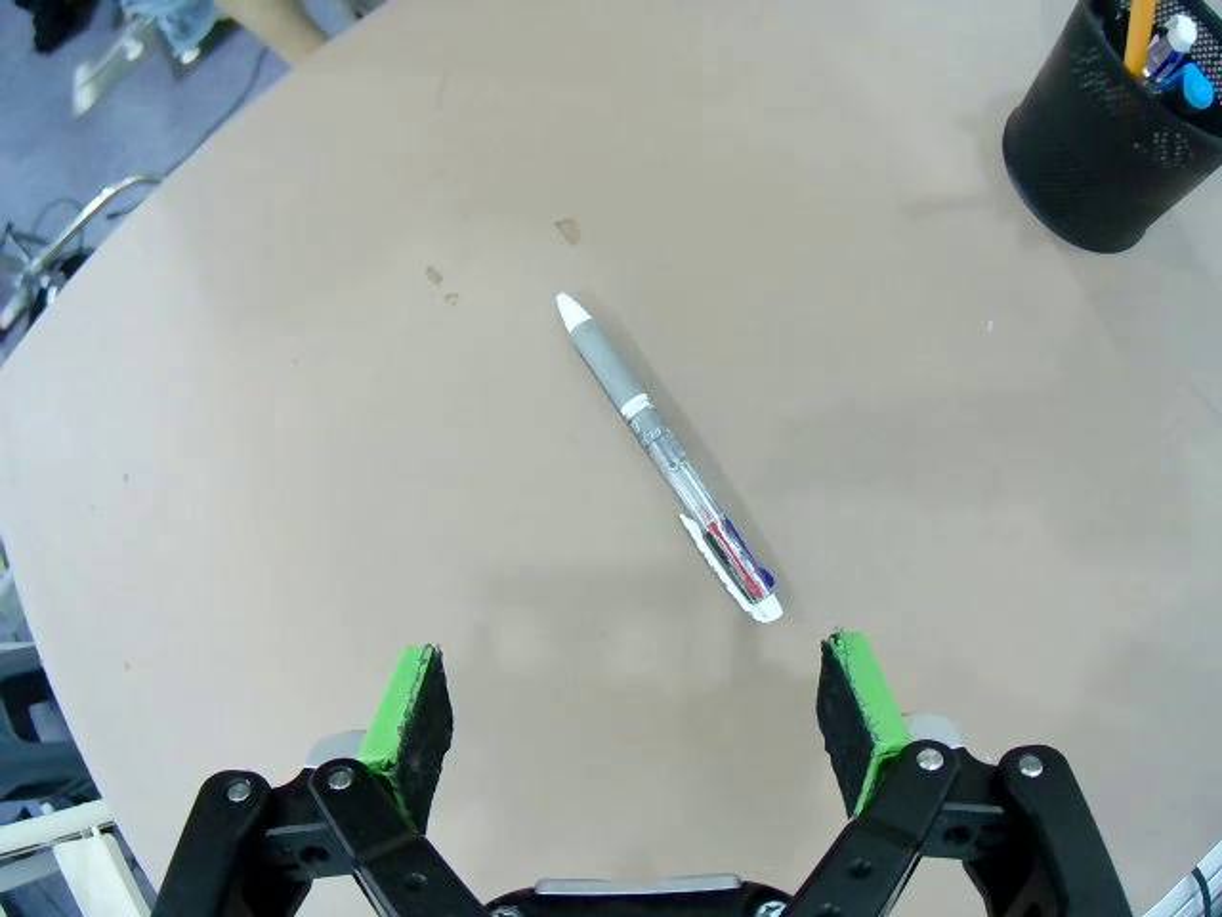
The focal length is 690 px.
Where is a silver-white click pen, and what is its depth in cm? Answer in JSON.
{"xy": [669, 455], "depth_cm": 24.0}
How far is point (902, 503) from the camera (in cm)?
23.3
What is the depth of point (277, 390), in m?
0.273
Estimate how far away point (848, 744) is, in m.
0.120
